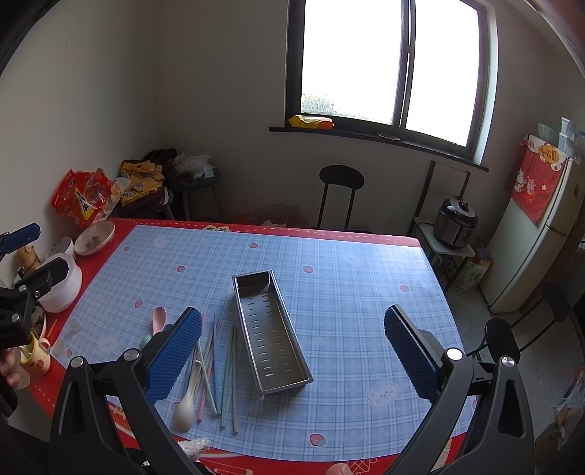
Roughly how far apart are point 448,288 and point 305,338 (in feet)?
4.807

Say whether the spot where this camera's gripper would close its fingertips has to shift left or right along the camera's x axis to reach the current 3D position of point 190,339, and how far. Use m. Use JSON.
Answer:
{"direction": "left", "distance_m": 0.051}

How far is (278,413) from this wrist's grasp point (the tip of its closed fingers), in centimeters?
32.1

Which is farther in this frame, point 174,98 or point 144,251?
point 174,98

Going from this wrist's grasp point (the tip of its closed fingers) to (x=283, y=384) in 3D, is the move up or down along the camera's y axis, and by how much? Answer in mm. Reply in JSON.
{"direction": "down", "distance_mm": 224}

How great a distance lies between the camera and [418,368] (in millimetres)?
68

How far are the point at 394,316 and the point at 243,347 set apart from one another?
39.6 cm

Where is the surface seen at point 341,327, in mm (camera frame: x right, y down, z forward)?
(110, 186, 460)

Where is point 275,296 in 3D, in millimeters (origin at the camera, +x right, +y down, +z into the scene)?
(-37, 125, 508)

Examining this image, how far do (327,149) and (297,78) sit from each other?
49.0cm

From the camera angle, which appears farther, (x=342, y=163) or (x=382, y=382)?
(x=342, y=163)

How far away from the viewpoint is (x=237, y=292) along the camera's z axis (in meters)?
0.473

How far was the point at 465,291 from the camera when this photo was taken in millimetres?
1384

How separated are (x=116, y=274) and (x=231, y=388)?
1.633 ft

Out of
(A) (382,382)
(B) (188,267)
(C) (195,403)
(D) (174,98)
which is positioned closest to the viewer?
(C) (195,403)

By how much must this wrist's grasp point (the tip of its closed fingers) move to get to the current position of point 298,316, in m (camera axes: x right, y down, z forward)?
(0.015, 0.127, 0.353)

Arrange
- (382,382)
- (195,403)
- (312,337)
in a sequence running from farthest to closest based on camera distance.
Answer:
(312,337), (382,382), (195,403)

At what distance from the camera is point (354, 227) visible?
1551 millimetres

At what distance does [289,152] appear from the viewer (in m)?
1.258

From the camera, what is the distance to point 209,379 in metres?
0.351

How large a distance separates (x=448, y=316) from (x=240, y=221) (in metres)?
1.274

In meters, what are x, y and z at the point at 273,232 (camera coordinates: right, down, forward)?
(-0.058, -0.032, 0.716)

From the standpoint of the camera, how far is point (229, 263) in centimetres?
60.0

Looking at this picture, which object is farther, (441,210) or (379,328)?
(441,210)

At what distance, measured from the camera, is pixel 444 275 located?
1.435 metres

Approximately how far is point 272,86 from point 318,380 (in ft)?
4.346

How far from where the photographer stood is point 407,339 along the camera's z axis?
0.079 m
